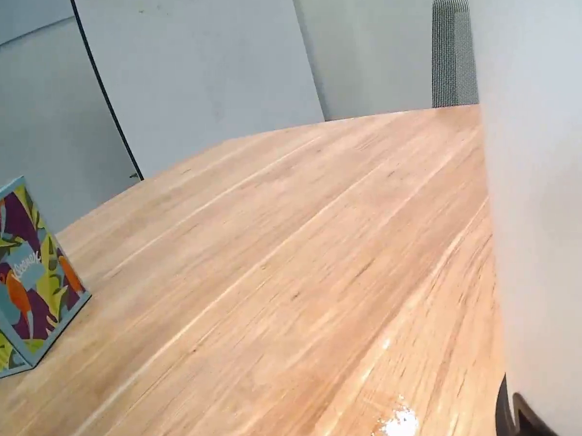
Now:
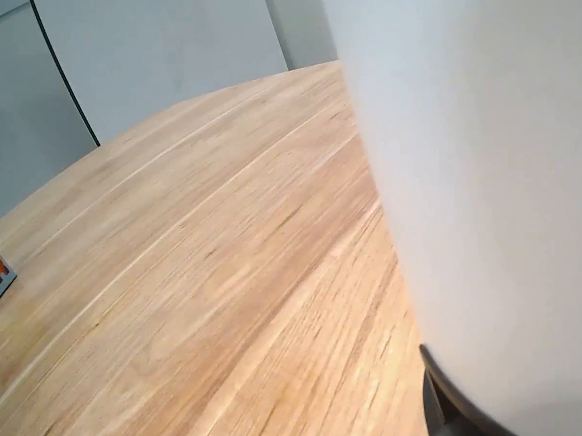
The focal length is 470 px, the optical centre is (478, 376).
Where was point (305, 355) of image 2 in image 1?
[395, 389]
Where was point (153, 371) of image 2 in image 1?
[260, 395]
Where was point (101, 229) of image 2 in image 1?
[179, 261]
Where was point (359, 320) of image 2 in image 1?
[437, 364]
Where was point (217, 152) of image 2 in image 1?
[284, 198]
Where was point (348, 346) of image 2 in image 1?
[430, 384]
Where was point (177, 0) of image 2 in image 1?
[220, 31]
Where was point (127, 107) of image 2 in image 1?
[167, 132]
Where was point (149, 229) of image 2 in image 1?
[231, 266]
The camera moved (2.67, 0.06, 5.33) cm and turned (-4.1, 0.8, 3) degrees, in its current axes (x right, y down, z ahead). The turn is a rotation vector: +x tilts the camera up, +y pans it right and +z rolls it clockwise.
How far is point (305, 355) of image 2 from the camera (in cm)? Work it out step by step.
Match in image 1: (395, 389)
Lens distortion: small
Corrected for the turn = (395, 389) rotated by (4.1, -0.8, -3) degrees = (388, 360)
Disparity in x = 388 - 305 = 83 px
Pixels from centre = 388 - 478 = -90 px
Depth = (focal length * move right - pixels from centre * move ahead) / disparity = (470 * 2.67 - (-90) * 5.33) / 83 = (1254.9 - (-479.7)) / 83 = 1734.6 / 83 = 20.9 cm
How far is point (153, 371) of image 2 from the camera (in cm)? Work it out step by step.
Match in image 1: (260, 395)
Lens distortion: too large to triangulate
Depth: about 21.4 cm
